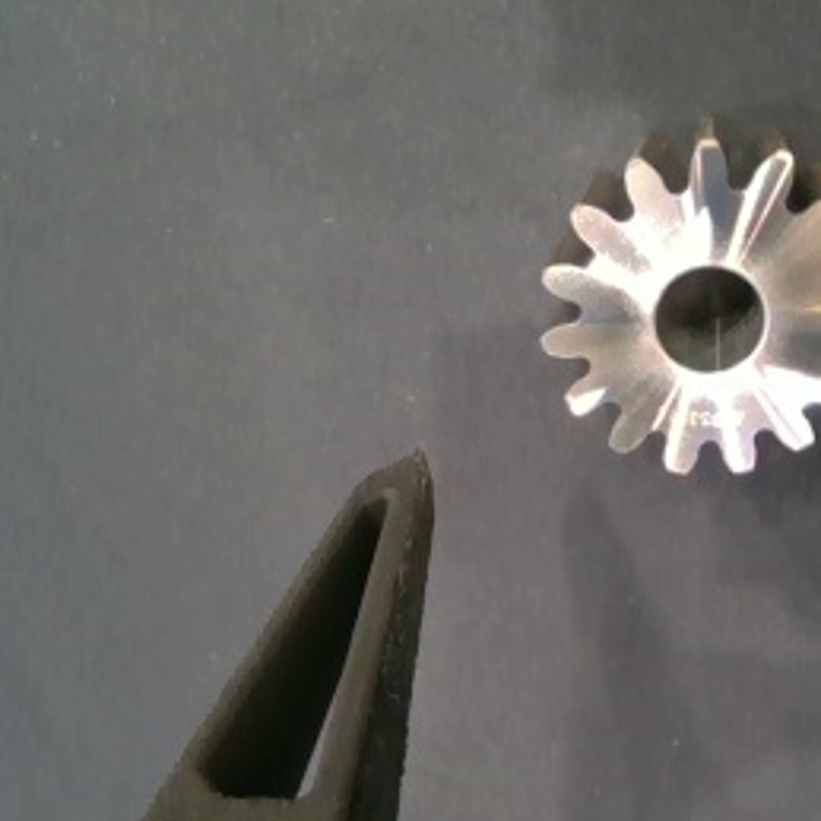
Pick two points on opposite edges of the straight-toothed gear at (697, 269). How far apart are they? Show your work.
Actual span ≈ 4.1 cm
Edges: (656, 170), (765, 430)
Span in the image = √((765 - 656)² + (430 - 170)²) = 282 px
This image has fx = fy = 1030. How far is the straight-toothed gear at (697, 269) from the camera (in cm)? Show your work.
Depth = focal length · actual span / span in the image = 1030 · 4.1 / 282 = 15.0 cm
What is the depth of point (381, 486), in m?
0.115
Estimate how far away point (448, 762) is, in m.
0.236
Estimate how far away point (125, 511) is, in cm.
21.4
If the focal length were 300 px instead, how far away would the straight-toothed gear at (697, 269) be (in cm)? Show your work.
Depth = focal length · actual span / span in the image = 300 · 4.1 / 282 = 4.4 cm
